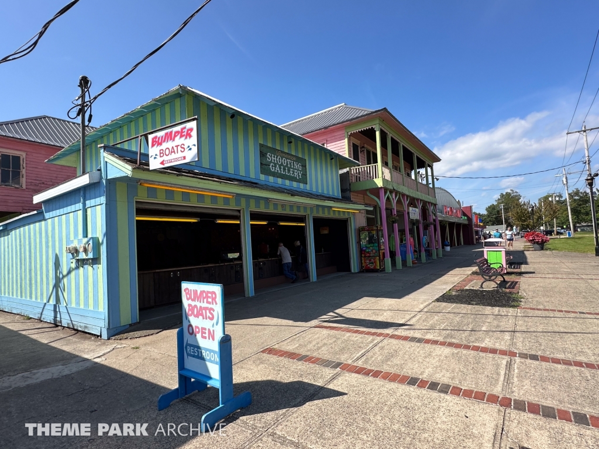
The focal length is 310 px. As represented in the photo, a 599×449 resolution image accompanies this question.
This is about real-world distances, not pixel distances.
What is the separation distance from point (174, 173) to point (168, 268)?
3.74m

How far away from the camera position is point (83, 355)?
205 inches

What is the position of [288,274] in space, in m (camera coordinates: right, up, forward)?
(-0.44, -1.93, 12.11)

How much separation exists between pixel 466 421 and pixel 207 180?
5.91 metres

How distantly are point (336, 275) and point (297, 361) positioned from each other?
975 centimetres

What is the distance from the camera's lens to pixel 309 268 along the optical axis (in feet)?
40.6

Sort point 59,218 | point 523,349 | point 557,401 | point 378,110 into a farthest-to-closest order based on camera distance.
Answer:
1. point 378,110
2. point 59,218
3. point 523,349
4. point 557,401

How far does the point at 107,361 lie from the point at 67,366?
0.55 metres

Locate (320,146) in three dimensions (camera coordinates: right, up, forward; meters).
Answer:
(0.89, 3.26, 13.08)

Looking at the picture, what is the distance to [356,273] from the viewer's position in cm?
1457

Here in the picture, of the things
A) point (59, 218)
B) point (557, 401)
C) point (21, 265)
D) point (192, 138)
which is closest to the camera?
point (557, 401)

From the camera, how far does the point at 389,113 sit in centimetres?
1479

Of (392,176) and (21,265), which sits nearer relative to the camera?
(21,265)

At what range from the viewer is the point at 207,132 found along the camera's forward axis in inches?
332

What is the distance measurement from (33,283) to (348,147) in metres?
13.4

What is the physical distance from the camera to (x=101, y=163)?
620 cm

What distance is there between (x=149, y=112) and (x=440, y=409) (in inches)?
372

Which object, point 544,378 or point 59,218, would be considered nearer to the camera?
point 544,378

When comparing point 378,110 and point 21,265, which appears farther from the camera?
point 378,110

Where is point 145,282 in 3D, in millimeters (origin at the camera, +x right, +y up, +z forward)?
(-4112, -1553, 8367)

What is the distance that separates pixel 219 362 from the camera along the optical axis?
3.05 meters

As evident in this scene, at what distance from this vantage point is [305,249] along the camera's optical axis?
46.4ft

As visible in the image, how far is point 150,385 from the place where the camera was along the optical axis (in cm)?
386
